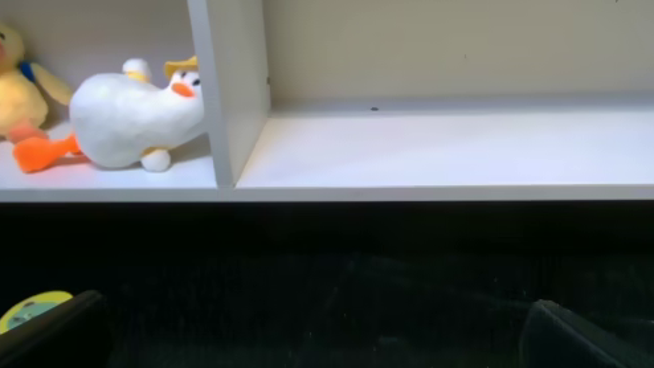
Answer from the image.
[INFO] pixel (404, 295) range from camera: 32.0 centimeters
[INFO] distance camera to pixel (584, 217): 36.3 centimeters
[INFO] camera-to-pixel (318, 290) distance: 32.7 centimeters
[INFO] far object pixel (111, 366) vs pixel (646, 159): pixel (646, 159)
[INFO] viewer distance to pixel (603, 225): 36.3 centimeters
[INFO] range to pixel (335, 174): 35.2 centimeters
